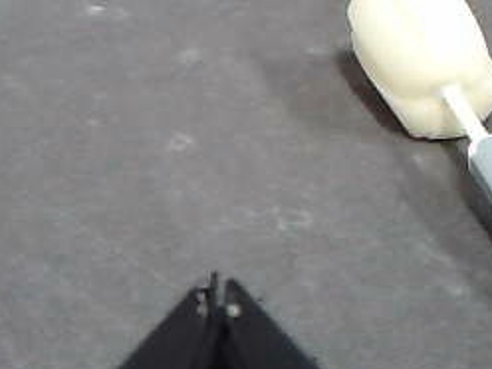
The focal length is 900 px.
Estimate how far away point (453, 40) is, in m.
0.379
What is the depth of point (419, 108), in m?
0.381
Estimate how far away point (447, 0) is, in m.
0.393
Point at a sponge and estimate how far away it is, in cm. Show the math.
Position in the image: (421, 46)
Edges: (370, 79), (476, 24)
Apparent size = √((476 − 370)² + (79 − 24)²) = 119 px
Actual size ≈ 5.0 cm
Depth = focal length × actual size / apparent size = 900 × 5.0 / 119 = 37.8 cm
